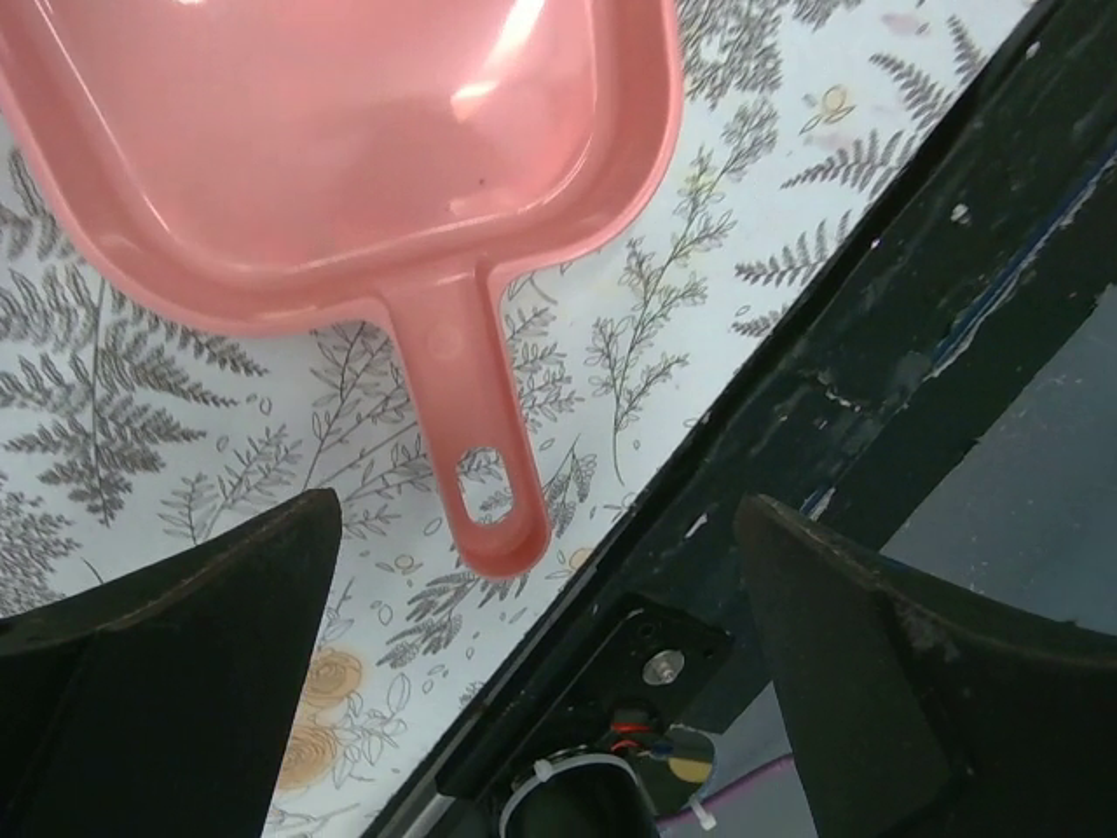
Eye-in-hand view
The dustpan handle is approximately 25 mm in width.
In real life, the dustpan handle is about 78 mm long.
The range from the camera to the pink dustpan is 166 mm.
